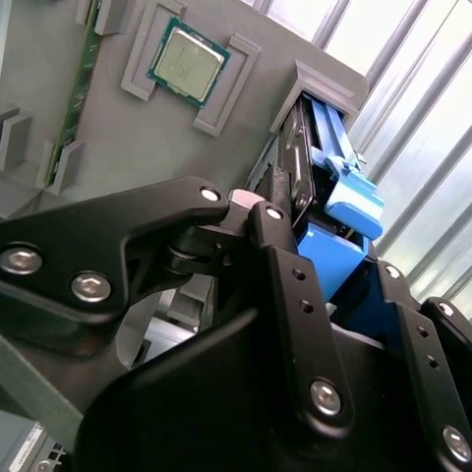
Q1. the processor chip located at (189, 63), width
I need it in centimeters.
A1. 3.7 cm

